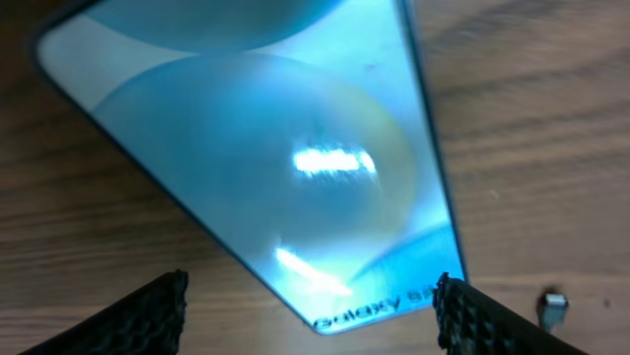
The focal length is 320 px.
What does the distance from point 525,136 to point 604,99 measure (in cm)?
2.3

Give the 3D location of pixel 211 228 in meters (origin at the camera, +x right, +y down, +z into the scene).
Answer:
(-0.032, 0.016, 0.100)

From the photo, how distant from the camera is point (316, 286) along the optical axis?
0.124m

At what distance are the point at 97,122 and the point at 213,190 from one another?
0.105 ft

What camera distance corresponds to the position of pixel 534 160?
0.107 m

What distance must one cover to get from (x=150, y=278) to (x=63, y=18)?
9.6 cm

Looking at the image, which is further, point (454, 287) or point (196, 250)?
point (196, 250)

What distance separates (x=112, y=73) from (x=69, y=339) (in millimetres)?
52

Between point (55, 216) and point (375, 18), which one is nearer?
point (375, 18)

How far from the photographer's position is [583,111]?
3.79 inches

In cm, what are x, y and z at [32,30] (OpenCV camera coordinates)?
(-6.0, -3.1, 6.7)

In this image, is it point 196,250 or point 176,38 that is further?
point 196,250

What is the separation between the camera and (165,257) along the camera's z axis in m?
0.119

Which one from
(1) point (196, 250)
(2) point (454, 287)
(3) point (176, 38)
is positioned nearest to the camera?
(3) point (176, 38)

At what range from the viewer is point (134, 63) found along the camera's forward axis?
0.065m

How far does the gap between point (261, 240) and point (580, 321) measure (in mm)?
223

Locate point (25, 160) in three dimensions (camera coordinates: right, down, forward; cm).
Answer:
(-7.9, -0.5, 8.7)

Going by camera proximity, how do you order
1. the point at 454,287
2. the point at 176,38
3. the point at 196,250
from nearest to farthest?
the point at 176,38, the point at 454,287, the point at 196,250

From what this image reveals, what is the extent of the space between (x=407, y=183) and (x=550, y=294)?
142 mm

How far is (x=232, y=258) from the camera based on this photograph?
0.404 feet

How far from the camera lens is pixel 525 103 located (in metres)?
0.092

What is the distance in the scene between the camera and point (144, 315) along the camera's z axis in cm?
7.4

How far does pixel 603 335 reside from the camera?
8.79 inches
